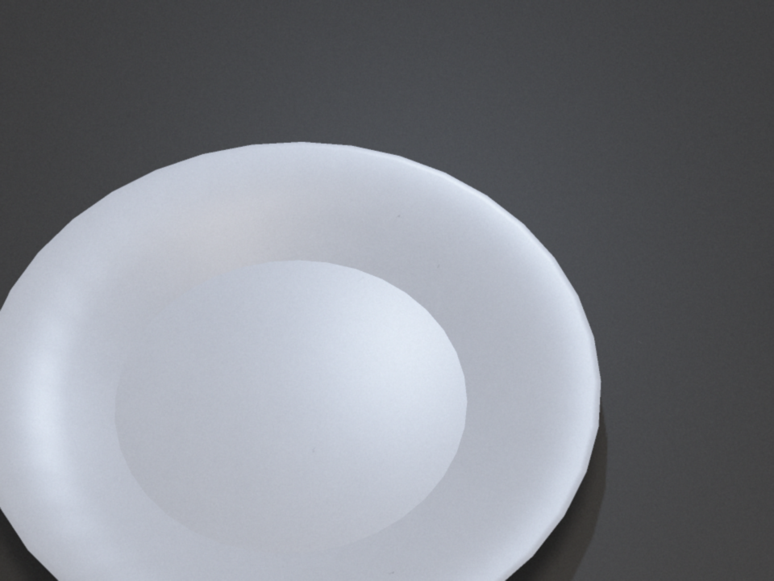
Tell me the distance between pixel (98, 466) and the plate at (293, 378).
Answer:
They're about 3.3 inches apart.
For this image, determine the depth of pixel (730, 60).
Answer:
Pixel (730, 60) sits about 36.2 inches away.
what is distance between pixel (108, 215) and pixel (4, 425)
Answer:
Straight line: 4.1 inches.
